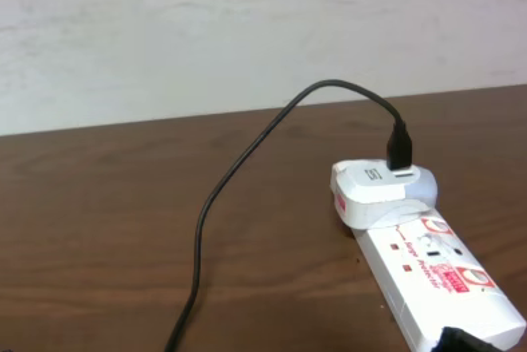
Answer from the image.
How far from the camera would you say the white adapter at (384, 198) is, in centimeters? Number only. 31.2
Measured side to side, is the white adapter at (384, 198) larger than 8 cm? no
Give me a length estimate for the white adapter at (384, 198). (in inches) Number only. 2.8
